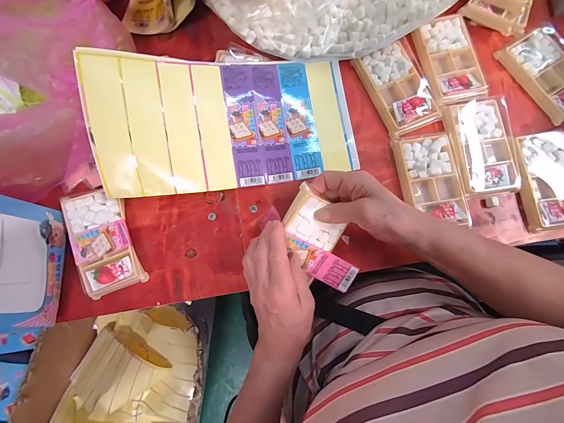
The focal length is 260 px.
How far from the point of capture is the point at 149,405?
2.515 feet

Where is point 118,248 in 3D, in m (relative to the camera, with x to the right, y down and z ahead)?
(-0.209, 0.047, 0.333)

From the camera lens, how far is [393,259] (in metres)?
0.35

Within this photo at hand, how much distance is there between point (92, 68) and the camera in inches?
11.87

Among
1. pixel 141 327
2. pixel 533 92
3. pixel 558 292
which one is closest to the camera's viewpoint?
pixel 558 292

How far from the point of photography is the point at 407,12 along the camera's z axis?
347 mm

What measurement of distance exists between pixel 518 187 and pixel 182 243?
0.46m

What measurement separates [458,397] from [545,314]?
156mm

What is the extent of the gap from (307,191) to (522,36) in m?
0.43

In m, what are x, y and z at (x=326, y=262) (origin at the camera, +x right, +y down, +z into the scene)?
(0.055, 0.063, 0.323)

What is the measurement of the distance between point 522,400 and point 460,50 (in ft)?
1.44

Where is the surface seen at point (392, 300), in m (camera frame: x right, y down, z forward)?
(0.138, 0.111, 0.327)

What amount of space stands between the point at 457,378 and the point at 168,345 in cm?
77.2

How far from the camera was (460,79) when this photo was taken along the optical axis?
376 millimetres

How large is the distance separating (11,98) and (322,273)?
440 millimetres

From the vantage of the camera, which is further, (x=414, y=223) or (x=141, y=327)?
(x=141, y=327)

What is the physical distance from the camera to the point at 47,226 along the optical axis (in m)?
0.32

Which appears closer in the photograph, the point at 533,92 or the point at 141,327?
the point at 533,92

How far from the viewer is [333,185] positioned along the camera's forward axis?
28.9cm

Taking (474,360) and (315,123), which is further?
(315,123)

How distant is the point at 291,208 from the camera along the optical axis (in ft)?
0.98

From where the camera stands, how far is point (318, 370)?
32.3cm

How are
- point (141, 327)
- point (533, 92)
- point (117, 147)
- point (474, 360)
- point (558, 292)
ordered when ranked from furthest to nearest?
point (141, 327) → point (533, 92) → point (117, 147) → point (558, 292) → point (474, 360)
